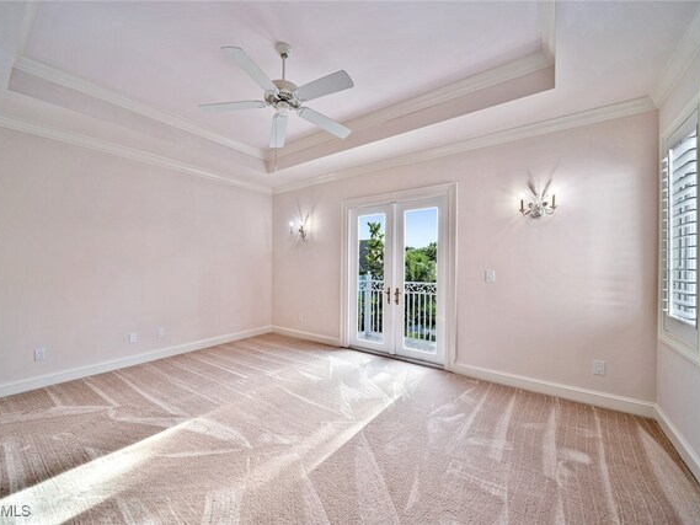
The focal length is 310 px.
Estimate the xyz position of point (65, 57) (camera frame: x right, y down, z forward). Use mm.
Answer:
(-2375, -1713, 2453)

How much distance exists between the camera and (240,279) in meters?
5.11

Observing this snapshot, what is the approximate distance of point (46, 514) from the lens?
60.9 inches

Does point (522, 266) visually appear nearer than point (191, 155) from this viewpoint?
Yes

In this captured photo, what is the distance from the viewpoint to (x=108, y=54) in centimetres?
245

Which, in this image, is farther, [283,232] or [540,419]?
[283,232]

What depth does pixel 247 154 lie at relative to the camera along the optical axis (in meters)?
4.48

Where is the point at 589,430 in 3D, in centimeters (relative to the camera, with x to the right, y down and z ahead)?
(189, 133, 250)

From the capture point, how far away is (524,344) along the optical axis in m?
3.29

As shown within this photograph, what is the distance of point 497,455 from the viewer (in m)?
2.16

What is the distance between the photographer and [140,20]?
83.3 inches

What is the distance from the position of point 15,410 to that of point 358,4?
4318 millimetres

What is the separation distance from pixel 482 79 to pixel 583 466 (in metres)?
3.13

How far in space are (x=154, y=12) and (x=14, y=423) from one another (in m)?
3.36

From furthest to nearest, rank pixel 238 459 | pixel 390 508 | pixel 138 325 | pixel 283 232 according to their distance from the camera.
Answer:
pixel 283 232
pixel 138 325
pixel 238 459
pixel 390 508

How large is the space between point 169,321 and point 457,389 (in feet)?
12.4

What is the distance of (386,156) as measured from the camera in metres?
4.13

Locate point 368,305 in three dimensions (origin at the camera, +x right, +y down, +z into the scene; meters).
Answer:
(0.26, 0.65, 4.61)

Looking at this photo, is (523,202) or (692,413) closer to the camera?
(692,413)

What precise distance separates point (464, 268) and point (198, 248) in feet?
12.2

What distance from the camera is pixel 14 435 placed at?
87.3 inches

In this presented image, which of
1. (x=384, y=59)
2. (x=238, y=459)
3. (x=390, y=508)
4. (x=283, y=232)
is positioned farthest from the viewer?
(x=283, y=232)

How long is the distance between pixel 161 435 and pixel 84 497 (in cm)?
62
